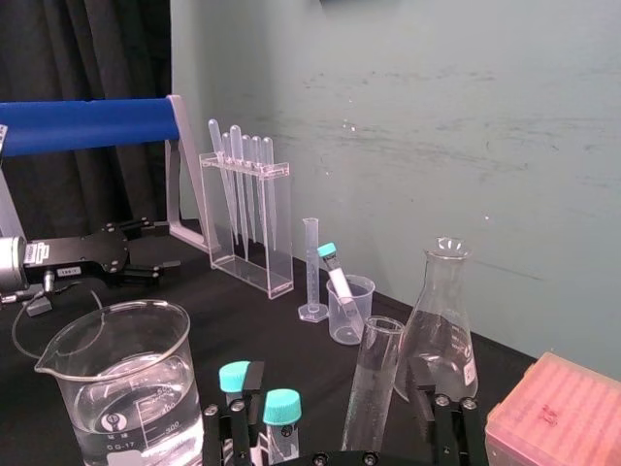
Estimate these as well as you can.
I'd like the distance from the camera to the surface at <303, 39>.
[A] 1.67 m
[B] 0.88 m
[B]

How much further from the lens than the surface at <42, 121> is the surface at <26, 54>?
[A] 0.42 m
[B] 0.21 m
[A]

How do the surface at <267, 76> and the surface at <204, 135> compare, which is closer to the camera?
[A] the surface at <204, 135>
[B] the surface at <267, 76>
[B]

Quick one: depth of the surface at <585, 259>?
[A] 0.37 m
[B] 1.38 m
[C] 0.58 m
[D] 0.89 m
[C]

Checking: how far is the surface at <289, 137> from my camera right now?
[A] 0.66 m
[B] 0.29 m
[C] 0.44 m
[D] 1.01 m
[D]

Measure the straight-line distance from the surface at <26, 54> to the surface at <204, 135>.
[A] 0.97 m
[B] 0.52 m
[B]

